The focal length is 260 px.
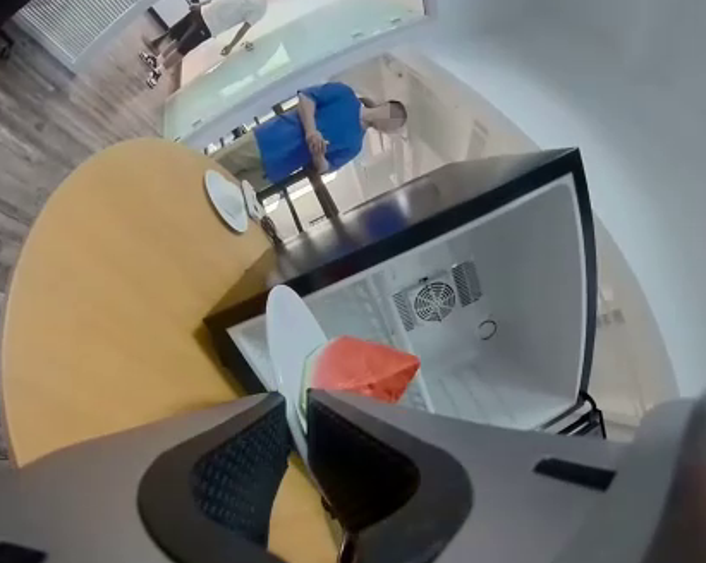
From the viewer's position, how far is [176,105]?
1.674m

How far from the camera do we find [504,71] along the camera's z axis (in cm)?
145.1

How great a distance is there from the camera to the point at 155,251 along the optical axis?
0.248m

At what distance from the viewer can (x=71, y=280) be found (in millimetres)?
133

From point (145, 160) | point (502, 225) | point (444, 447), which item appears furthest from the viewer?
point (502, 225)

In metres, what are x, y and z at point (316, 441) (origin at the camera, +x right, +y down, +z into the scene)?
(-0.012, 0.066, 0.097)

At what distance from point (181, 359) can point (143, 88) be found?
8.554 feet

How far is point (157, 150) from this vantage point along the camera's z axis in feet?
1.001

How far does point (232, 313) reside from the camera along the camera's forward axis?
255 mm

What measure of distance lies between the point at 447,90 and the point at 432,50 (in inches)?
15.34

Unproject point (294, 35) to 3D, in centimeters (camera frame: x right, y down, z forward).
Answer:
(-37.4, -206.1, 161.4)

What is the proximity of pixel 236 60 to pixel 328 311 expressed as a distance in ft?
8.222

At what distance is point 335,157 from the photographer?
147.5 cm

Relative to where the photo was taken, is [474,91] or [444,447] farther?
[474,91]

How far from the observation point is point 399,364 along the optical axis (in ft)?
0.515

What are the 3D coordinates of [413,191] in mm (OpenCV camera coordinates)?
(100, -143, 410)

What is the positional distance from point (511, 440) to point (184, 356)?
0.949ft

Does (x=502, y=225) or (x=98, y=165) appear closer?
(x=98, y=165)

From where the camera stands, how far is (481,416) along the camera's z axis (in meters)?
0.435

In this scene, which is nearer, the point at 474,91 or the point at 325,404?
the point at 325,404

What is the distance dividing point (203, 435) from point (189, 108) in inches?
97.49

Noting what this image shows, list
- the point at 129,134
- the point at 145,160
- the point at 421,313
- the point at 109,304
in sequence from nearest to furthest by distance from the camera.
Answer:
the point at 109,304 < the point at 145,160 < the point at 421,313 < the point at 129,134

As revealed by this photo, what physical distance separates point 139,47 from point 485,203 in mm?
3431
